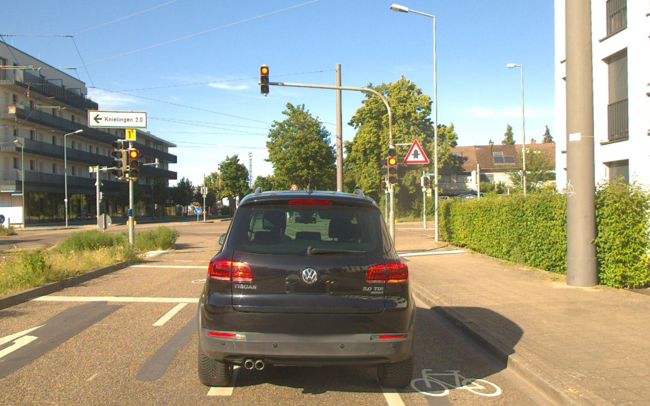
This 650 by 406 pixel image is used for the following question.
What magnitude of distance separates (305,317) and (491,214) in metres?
13.2

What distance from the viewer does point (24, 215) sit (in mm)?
55178

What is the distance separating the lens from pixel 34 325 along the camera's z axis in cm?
779

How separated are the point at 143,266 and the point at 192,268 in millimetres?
1338

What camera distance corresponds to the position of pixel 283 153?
66.9 metres

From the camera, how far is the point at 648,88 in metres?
15.5

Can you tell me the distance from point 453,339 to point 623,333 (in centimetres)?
187

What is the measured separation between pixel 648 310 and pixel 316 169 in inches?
2357

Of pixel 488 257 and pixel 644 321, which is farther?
pixel 488 257

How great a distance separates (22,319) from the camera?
327 inches

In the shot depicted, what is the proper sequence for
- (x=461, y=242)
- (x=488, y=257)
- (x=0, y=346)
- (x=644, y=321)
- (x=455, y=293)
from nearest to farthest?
(x=0, y=346) → (x=644, y=321) → (x=455, y=293) → (x=488, y=257) → (x=461, y=242)

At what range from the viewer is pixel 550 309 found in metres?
8.50

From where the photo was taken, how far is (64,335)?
722cm

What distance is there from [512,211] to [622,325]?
26.5 feet

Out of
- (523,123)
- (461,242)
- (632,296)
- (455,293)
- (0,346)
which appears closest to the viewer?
(0,346)

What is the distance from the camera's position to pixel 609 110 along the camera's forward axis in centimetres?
1782

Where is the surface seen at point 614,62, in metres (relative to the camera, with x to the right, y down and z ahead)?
(8.24, -3.82, 17.55)

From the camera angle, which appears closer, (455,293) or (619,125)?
(455,293)

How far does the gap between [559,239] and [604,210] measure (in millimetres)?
1814

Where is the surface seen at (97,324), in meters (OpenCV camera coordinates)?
(-2.93, 1.50, 7.89)

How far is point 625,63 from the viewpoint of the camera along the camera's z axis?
1701cm

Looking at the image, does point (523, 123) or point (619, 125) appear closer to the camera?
point (619, 125)

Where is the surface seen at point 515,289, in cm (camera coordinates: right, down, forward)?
(326, 142, 1059)
